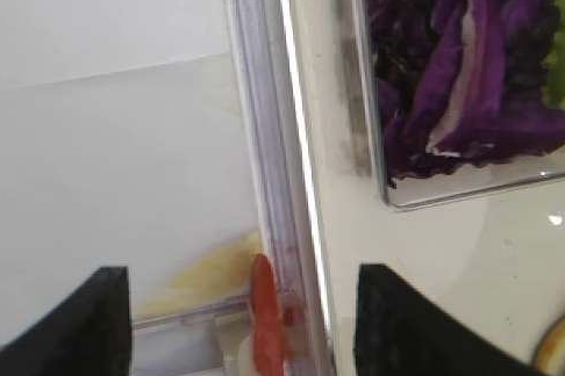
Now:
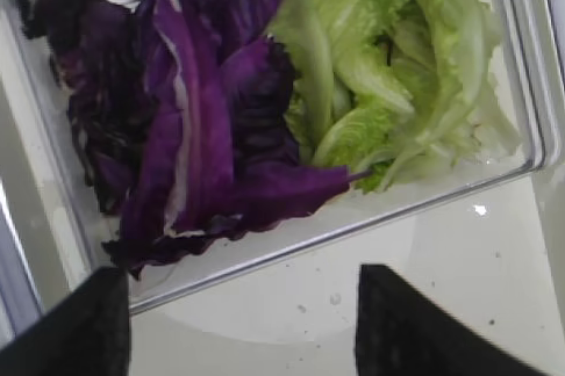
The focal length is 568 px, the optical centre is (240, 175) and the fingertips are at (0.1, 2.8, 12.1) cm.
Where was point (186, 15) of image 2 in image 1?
out of view
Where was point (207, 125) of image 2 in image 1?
[486, 59]
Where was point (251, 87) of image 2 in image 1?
[523, 32]
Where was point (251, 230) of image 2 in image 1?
[493, 161]
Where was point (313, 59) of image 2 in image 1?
out of view
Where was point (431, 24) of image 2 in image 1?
out of view
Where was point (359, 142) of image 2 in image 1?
out of view
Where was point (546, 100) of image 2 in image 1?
out of view
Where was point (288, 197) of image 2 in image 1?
[536, 135]
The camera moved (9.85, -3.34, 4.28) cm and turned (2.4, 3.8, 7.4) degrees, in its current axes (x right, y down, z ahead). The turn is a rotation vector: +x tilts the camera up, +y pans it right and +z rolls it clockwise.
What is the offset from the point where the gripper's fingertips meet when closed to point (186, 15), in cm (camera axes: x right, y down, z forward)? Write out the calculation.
Same point in image 1: out of view, so can't triangulate
Depth by eye ≈ 22.6 cm
Right of the camera = (x − centre x) × depth / focal length = (186 − 240) × 22.6 / 568 = -2.1 cm
Down from the camera = (y − centre y) × depth / focal length = (15 − 175) × 22.6 / 568 = -6.4 cm
From the fingertips = (right, down, depth) − fingertips = (-2.1, -6.4, 22.6) − (0.1, 2.8, 12.1) = (-2.2, -9.2, 10.5) cm
Between the fingers? no
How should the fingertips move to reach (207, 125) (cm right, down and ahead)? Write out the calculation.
Same point in image 1: (486, 59)
Lens distortion: small
Corrected for the turn = (486, 59) rotated by (-2.4, -3.8, -7.4) degrees = (426, 59)
Shift in x = 426 − 207 = 219 px
Pixels from centre = 426 − 240 = 186 px
Depth = (focal length × move right − pixels from centre × move ahead) / shift = (568 × 9.85 − 186 × 4.28) / 219 = (5594.8 − 796.08) / 219 = 4798.72 / 219 = 21.9 cm
Right of the camera = (x − centre x) × depth / focal length = (207 − 240) × 21.9 / 568 = -1.3 cm
Down from the camera = (y − centre y) × depth / focal length = (125 − 175) × 21.9 / 568 = -1.9 cm
From the fingertips = (right, down, depth) − fingertips = (-1.3, -1.9, 21.9) − (0.1, 2.8, 12.1) = (-1.4, -4.7, 9.8) cm
Between the fingers? no
